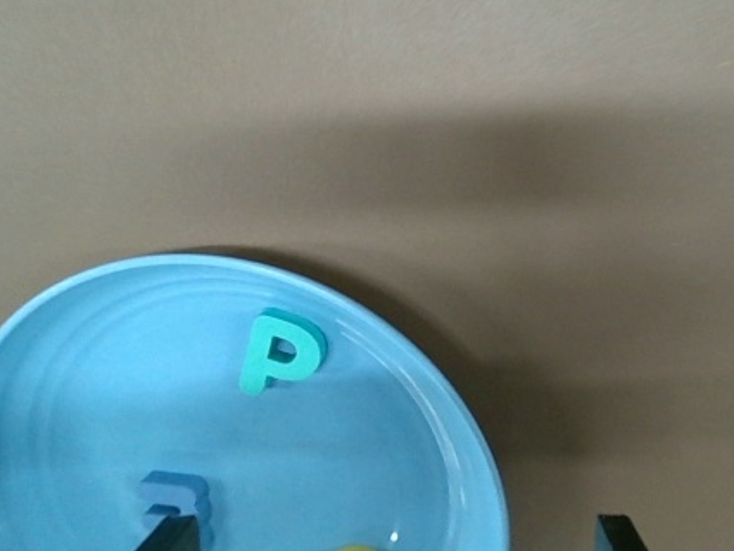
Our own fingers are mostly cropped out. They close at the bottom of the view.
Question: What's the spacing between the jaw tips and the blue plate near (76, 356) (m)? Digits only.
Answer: 0.142

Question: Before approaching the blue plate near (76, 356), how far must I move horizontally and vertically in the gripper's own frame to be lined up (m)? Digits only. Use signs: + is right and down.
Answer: [-0.119, -0.028]

